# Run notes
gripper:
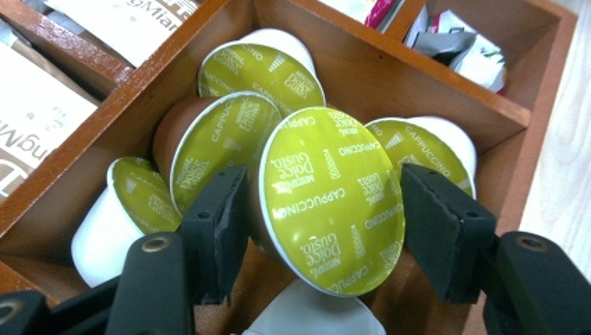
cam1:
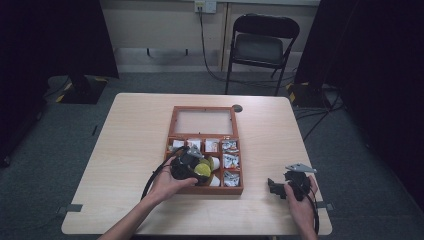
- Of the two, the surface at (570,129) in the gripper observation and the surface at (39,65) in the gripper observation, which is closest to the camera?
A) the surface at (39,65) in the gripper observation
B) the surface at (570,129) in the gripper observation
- A
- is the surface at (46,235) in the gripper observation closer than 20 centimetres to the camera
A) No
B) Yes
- B
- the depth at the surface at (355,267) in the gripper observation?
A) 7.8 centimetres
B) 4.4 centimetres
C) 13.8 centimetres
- A
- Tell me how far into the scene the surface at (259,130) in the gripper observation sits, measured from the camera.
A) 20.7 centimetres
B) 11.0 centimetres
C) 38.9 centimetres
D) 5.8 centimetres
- B
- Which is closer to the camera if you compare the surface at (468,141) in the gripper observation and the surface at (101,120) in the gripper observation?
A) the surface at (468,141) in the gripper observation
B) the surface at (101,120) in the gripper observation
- B
